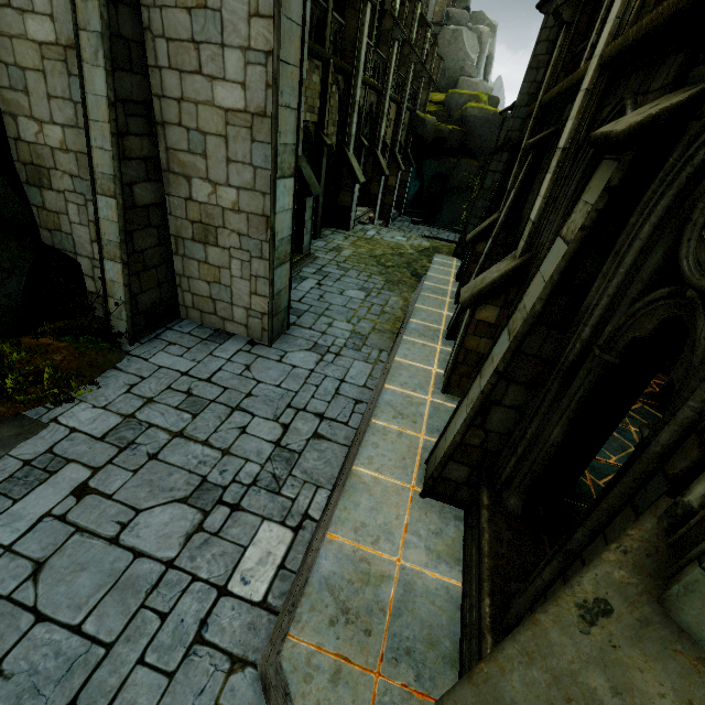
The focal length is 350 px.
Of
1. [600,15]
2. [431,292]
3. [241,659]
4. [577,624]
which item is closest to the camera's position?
[577,624]

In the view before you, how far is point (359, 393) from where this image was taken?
7.35m

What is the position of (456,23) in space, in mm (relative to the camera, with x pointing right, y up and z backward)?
(11277, 35622, -38188)

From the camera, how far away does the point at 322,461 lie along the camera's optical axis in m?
5.73

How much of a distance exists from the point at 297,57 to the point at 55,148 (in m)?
4.99

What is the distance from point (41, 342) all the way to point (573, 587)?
8721mm

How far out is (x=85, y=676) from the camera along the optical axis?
3.26m

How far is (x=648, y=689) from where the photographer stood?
4.38 ft

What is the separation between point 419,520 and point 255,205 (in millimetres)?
6228

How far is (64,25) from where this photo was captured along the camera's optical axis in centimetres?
585

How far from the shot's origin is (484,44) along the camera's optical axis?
40.8 metres

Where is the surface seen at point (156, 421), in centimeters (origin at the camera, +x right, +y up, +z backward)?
(-329, -116, -593)

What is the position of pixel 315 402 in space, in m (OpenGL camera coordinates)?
(-0.72, -0.98, -6.89)

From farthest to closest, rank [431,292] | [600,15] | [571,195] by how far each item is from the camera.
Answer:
[431,292], [600,15], [571,195]

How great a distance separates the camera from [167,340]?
793 cm

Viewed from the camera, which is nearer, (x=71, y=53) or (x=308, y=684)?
(x=308, y=684)

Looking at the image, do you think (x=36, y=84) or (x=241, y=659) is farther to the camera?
(x=36, y=84)

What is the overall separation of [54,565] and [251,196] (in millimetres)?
6270

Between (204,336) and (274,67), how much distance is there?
5.44 metres

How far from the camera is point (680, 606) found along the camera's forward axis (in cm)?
134

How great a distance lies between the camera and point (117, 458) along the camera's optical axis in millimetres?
5223

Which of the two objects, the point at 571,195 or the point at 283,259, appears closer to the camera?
the point at 571,195

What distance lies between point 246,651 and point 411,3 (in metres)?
32.0
